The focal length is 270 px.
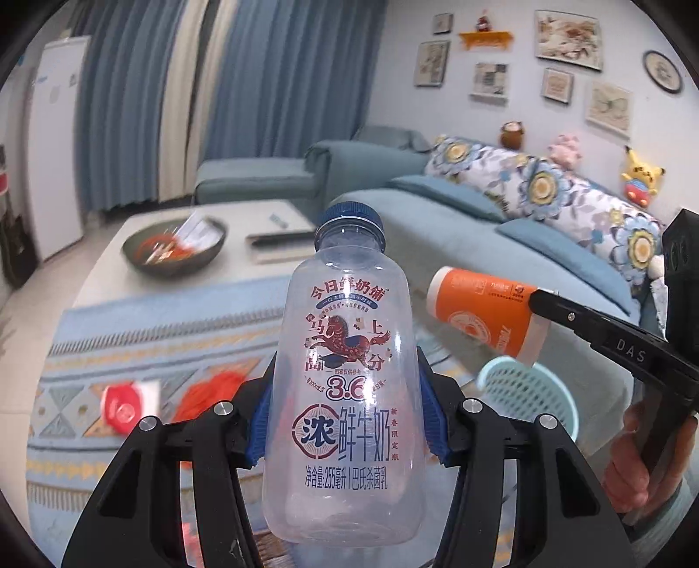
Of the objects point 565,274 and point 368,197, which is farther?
point 368,197

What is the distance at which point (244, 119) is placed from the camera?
6.177 feet

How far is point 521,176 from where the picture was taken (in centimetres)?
105.4

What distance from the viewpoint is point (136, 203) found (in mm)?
1741

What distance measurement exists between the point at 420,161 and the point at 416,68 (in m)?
1.058

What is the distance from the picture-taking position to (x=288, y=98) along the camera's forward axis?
6.317ft

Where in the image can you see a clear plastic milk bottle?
(345, 393)

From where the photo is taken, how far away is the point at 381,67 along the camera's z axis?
6.635 ft

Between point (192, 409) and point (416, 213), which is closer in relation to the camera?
point (192, 409)

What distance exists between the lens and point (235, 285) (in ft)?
1.677

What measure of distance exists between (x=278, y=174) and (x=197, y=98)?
124.1cm

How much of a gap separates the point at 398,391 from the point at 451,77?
2266 millimetres

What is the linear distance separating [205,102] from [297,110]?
2.799 ft

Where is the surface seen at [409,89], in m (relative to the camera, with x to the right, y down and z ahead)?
(0.517, -1.728, 1.832)

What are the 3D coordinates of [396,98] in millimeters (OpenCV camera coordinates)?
(420, -1733, 1993)

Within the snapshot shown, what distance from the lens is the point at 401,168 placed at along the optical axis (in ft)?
4.852

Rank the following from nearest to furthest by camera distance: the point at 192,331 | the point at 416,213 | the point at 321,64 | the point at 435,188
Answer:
1. the point at 192,331
2. the point at 416,213
3. the point at 435,188
4. the point at 321,64

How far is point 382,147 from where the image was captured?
1.465 metres
